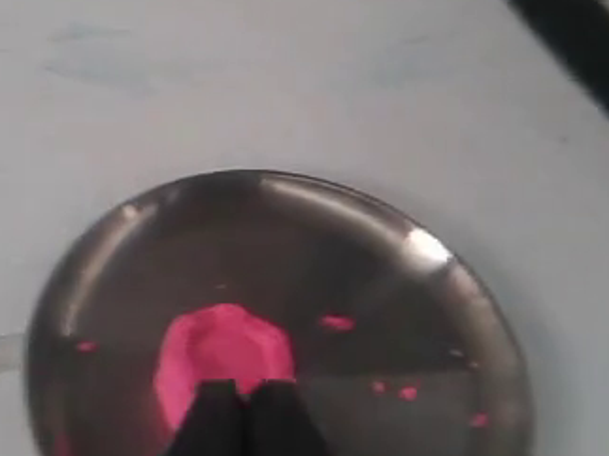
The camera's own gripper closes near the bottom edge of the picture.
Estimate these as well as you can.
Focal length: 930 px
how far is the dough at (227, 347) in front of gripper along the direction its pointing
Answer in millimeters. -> 292mm
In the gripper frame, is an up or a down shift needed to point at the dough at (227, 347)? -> down
